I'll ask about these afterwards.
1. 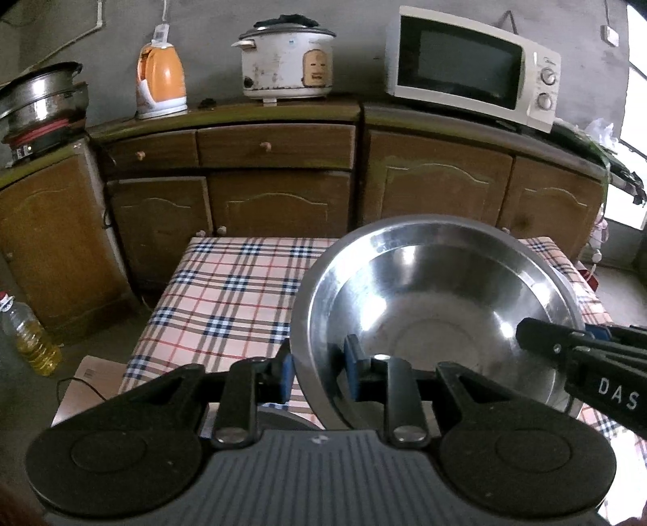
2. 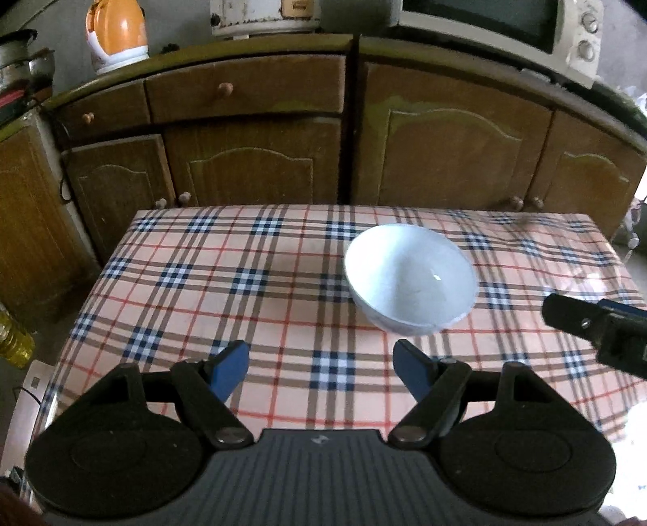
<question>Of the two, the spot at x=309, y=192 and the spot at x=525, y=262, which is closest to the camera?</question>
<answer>The spot at x=525, y=262.</answer>
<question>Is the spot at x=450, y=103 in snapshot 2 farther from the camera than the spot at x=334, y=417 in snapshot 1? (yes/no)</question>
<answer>Yes.</answer>
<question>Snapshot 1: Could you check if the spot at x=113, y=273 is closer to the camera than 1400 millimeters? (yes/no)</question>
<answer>Yes.</answer>
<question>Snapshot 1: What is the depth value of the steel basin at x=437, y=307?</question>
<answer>188 millimeters.</answer>
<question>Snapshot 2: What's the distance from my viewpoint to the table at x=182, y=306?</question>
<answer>309 millimeters.</answer>
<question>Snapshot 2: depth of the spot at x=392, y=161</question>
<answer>516 millimeters.</answer>
